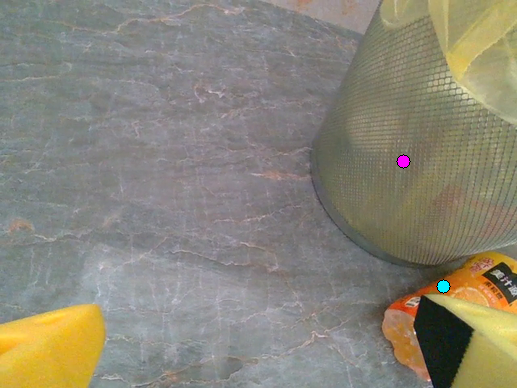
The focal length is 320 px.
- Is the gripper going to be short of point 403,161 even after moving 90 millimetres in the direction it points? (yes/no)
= Yes.
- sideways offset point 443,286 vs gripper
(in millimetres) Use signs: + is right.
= 158
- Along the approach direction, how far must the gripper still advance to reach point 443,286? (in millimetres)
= 142
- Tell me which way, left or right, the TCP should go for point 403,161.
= right
